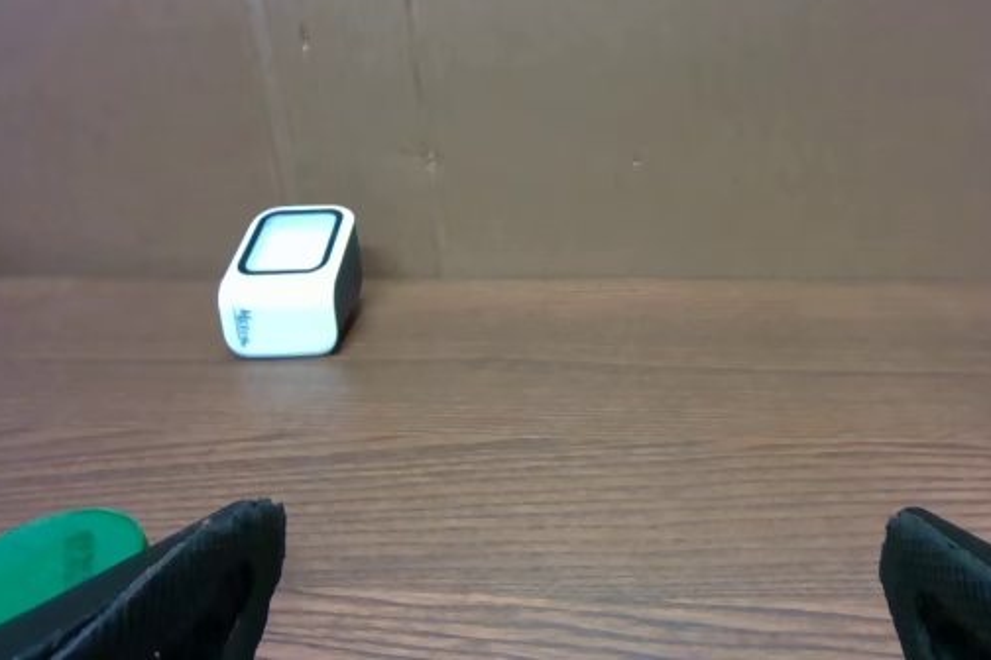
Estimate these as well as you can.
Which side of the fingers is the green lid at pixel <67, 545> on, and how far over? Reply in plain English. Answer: Looks like 0.184m to the left.
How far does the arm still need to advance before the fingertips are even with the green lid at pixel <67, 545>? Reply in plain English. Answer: Close to 0.097m.
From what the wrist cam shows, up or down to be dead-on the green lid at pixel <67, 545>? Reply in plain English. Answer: The gripper should go down.
